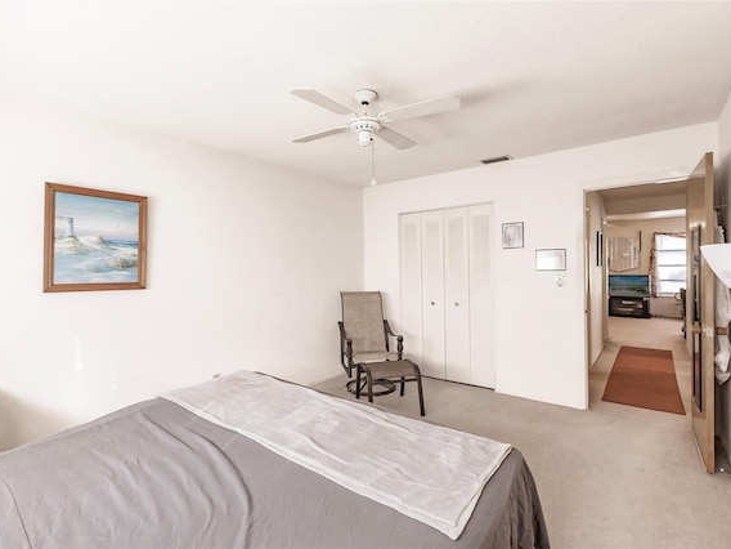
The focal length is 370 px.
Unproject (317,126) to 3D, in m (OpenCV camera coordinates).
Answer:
(-0.38, -1.15, 2.90)

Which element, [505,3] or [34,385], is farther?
[34,385]

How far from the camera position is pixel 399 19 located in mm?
1688

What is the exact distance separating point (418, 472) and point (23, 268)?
2.69 metres

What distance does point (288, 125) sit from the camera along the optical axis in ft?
9.42

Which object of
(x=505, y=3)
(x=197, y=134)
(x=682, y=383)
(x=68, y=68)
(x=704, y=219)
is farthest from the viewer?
(x=682, y=383)

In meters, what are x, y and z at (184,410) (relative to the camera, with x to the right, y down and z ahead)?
(-0.98, 0.73, 2.00)

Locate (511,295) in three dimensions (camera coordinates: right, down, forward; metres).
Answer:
(1.55, 0.23, 4.01)

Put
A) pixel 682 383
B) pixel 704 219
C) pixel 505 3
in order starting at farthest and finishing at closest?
pixel 682 383 > pixel 704 219 > pixel 505 3

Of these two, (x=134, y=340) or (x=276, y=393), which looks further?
(x=134, y=340)

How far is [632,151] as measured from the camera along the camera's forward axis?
334cm

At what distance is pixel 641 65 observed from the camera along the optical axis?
2137mm

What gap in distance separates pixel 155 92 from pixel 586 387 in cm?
424

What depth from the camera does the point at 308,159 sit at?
3729 millimetres

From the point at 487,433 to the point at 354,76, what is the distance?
9.21ft

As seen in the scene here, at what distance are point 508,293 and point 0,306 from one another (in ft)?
13.7

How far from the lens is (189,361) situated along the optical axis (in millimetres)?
3199

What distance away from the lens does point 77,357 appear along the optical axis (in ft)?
8.46

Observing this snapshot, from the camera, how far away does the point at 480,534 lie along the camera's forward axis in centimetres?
112

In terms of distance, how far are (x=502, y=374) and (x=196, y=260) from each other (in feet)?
10.9

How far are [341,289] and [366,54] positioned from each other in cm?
313

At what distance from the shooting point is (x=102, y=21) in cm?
165

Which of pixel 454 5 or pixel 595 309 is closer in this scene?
pixel 454 5
